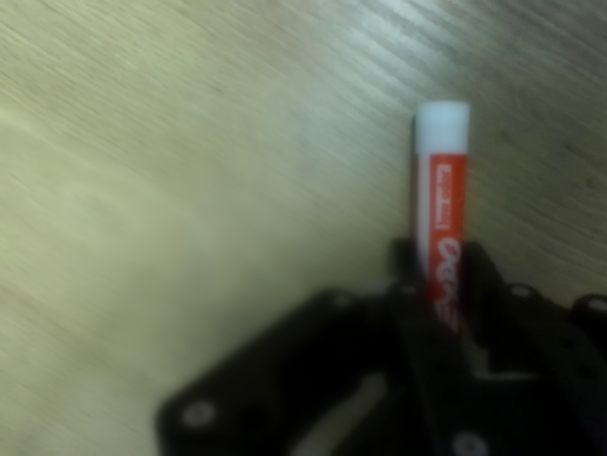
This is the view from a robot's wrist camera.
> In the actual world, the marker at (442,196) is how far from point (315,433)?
114 millimeters
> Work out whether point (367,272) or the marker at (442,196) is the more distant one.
Point (367,272) is further away.
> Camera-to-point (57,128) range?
Close to 187 millimeters.
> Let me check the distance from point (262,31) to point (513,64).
They're about 93 millimeters apart.
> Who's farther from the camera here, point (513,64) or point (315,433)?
Point (315,433) is further.
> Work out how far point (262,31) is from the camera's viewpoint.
The depth is 174 millimeters.
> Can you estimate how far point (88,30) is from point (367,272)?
139 millimeters or so.
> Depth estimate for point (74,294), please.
194 millimeters from the camera.
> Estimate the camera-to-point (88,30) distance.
Approximately 181 millimeters.
